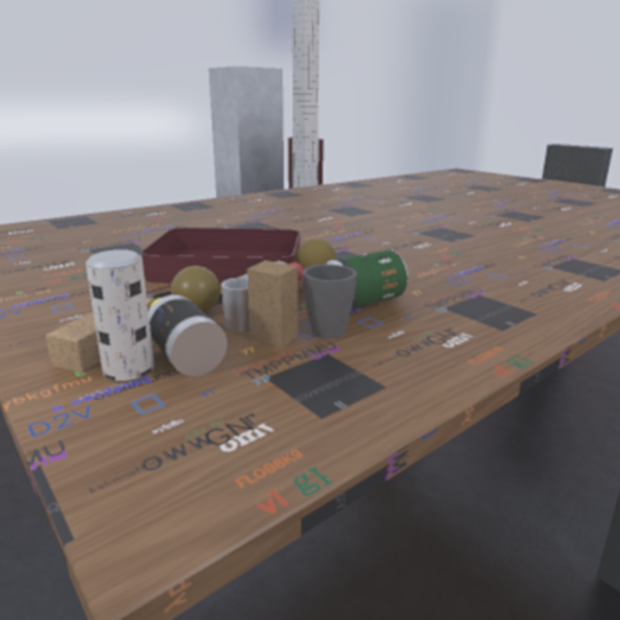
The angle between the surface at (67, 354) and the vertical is 0 degrees.
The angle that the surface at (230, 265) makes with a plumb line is 0 degrees.
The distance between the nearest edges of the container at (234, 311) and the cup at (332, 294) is 6.5 cm.
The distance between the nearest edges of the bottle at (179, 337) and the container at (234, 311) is 4.0 cm.
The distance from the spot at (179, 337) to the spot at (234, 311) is 12.9 cm.
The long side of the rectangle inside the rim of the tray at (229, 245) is 24.9 cm.
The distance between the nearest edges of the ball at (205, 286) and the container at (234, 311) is 2.5 cm.
